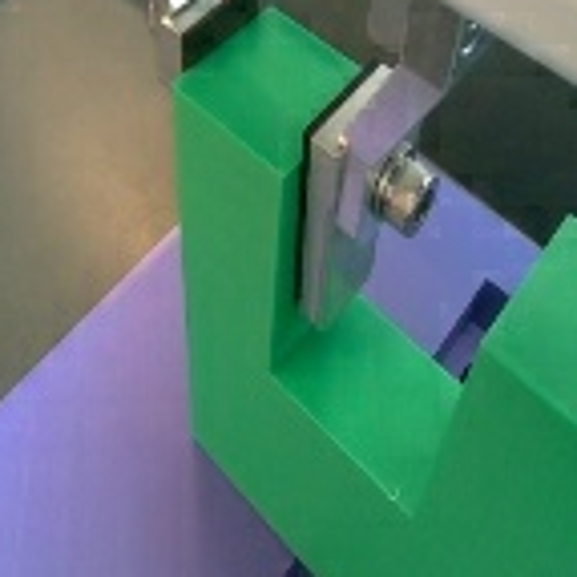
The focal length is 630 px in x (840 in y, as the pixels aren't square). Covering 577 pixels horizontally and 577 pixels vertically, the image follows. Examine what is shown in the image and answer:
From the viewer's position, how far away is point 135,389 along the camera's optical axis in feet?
0.676

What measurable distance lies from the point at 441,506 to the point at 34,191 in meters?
0.259

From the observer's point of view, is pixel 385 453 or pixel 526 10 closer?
pixel 526 10

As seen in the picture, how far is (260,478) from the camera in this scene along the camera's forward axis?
6.89 inches

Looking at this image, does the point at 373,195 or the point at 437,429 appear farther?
the point at 437,429

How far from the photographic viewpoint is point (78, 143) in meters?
0.335

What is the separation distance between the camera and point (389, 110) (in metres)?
0.117

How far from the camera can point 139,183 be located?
0.325m

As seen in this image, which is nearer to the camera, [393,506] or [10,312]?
[393,506]

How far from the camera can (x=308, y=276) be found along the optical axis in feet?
0.439

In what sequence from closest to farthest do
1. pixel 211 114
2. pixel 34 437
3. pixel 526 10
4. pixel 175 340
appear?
pixel 526 10 < pixel 211 114 < pixel 34 437 < pixel 175 340

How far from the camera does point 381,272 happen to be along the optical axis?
0.785 feet

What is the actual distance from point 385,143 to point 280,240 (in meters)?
0.024

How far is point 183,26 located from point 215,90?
1.2cm

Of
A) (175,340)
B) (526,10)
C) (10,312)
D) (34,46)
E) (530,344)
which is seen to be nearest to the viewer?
(526,10)

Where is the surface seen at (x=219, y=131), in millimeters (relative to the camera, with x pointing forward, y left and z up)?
(123, 13, 23)

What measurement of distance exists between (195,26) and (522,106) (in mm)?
229

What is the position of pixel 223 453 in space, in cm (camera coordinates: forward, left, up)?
(18.4, 1.9, -3.7)

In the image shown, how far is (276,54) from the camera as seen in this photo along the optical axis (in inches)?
5.28

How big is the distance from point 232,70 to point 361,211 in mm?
36

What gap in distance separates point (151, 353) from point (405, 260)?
0.099 m

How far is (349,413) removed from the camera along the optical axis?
0.145 metres

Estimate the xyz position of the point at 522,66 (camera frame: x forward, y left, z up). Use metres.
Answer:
(0.311, -0.109, 0.077)
